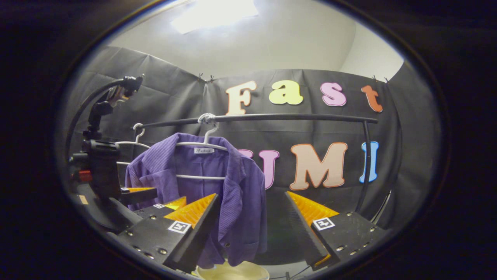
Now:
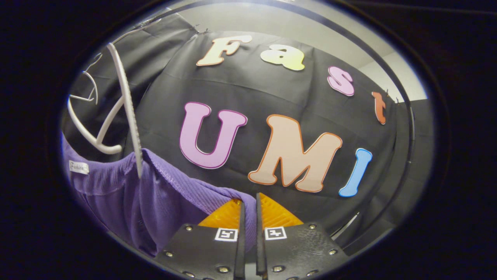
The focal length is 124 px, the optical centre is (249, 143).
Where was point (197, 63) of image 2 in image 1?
[226, 117]
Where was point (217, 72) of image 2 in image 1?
[245, 123]
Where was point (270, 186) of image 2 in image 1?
[306, 190]
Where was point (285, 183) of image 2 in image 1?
[315, 185]
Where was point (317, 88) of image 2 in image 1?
[316, 111]
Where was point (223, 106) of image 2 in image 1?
[260, 148]
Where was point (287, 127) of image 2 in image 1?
[305, 150]
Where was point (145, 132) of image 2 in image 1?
hidden
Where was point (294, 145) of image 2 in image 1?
[313, 159]
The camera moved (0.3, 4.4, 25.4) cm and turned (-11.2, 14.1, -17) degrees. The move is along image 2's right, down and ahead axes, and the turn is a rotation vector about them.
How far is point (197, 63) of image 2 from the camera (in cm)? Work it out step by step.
Same point in image 1: (226, 117)
Lens distortion: too large to triangulate
Depth ≈ 48.4 cm
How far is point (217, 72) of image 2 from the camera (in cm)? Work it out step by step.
Same point in image 1: (245, 123)
Lens distortion: too large to triangulate
Depth ≈ 46.1 cm
